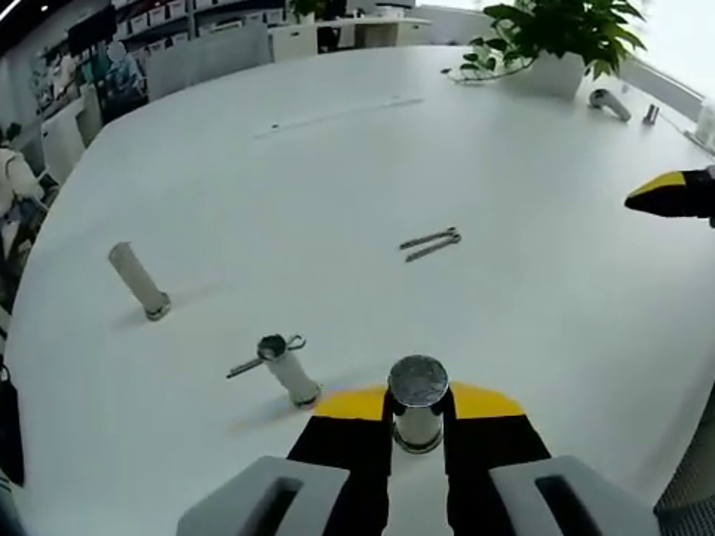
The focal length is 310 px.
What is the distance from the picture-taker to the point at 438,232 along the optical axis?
0.851 feet

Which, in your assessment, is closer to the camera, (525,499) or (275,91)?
(525,499)

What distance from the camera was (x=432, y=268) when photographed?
23.3cm

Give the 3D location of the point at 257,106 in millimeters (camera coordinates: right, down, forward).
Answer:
(-201, -297, 517)

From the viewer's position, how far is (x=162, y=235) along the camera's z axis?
0.923 feet

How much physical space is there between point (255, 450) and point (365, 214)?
209 mm

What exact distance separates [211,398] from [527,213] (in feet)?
1.017

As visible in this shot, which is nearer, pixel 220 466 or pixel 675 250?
pixel 220 466

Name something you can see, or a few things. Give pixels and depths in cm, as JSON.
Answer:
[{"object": "white table", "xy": [361, 170], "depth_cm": 33.1}]

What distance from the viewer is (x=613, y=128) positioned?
46.5 cm

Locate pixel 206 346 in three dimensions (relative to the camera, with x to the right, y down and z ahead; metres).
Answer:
(-0.107, 0.055, 0.198)

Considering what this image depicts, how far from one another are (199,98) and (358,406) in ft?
2.632

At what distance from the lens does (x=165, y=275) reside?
244 millimetres

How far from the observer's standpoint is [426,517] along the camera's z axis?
12.2cm

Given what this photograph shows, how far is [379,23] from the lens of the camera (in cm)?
242.4

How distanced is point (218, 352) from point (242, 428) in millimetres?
56

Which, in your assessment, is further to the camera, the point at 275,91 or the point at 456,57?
the point at 456,57

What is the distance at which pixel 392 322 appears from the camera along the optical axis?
0.669ft
